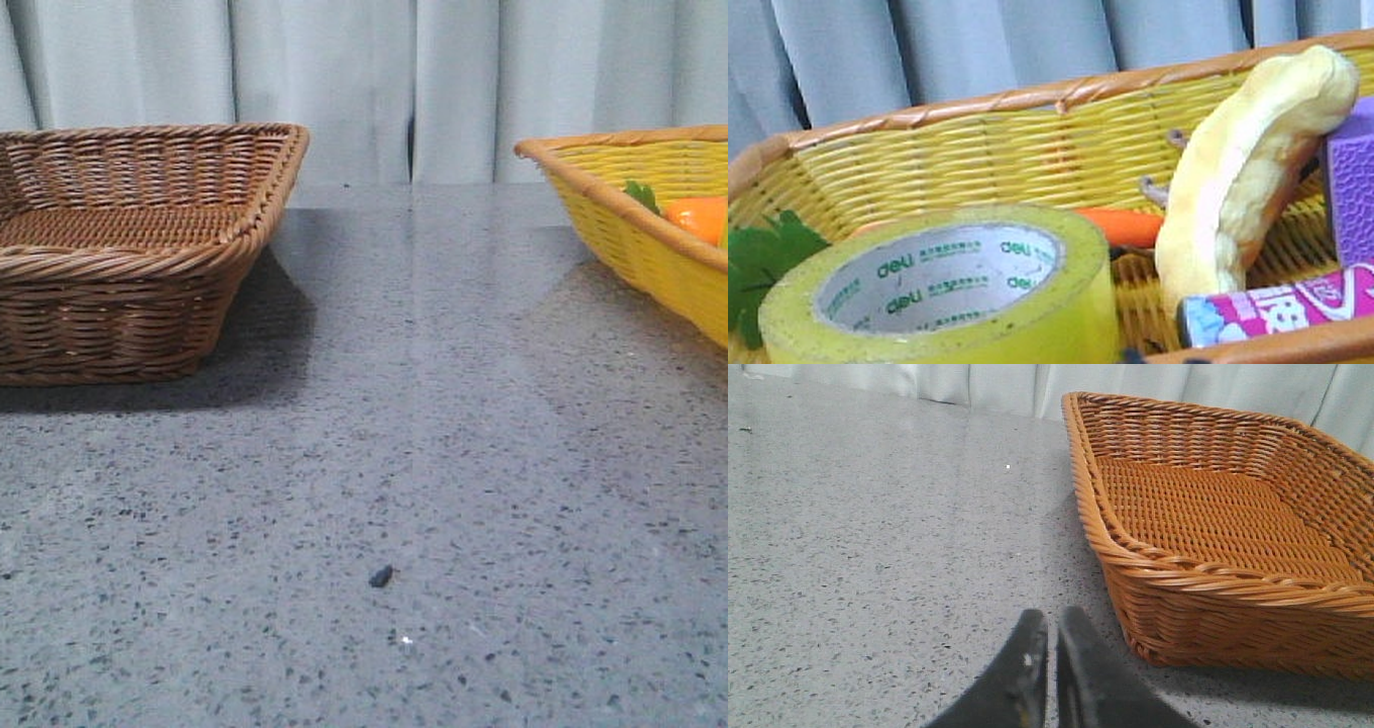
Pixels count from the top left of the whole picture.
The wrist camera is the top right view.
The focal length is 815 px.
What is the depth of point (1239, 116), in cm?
32.4
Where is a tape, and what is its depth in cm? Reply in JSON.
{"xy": [940, 302], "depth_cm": 31.0}
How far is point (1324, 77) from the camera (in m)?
0.293
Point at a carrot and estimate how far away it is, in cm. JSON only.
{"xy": [1119, 224], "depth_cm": 35.2}
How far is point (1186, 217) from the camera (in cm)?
32.4
